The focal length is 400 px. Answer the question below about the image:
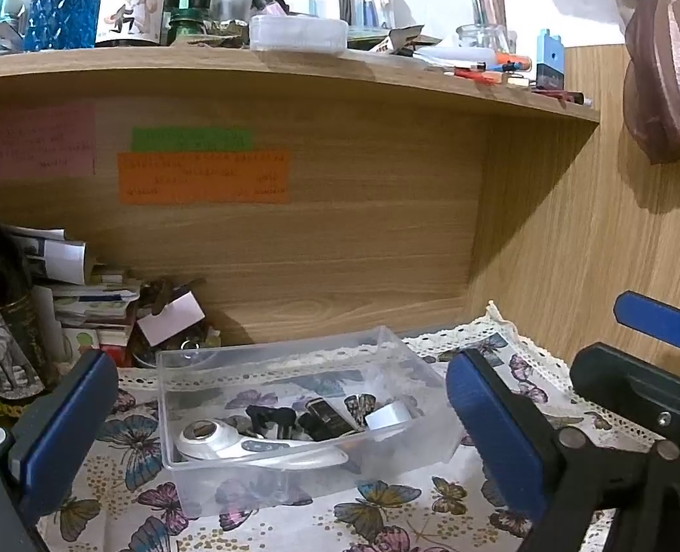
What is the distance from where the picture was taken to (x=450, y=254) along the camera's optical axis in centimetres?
62.2

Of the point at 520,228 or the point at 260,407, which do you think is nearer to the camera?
the point at 260,407

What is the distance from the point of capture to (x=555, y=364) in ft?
1.548

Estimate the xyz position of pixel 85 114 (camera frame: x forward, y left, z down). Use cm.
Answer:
(35.7, 28.4, -18.0)

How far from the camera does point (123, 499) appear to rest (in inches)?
10.16

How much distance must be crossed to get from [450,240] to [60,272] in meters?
0.535

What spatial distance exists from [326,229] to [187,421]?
11.71 inches

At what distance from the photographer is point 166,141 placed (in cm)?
40.8

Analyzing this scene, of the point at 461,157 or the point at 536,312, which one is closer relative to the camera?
the point at 536,312

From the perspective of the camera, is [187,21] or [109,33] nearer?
[109,33]

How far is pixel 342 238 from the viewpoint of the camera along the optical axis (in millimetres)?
540

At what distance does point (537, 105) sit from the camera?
33.0 cm

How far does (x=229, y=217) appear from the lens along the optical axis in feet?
1.540

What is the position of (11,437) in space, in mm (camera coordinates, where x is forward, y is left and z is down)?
(58, 67, 37)

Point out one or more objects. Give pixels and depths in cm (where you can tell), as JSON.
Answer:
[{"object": "clear plastic box", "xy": [420, 379]}, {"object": "small dark block", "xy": [326, 414], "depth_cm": 39.8}, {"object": "white rotary cutter", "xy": [218, 440], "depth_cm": 30.9}]

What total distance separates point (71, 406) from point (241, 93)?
391 millimetres

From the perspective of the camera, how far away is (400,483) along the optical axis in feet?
1.072

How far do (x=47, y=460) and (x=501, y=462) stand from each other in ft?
0.331
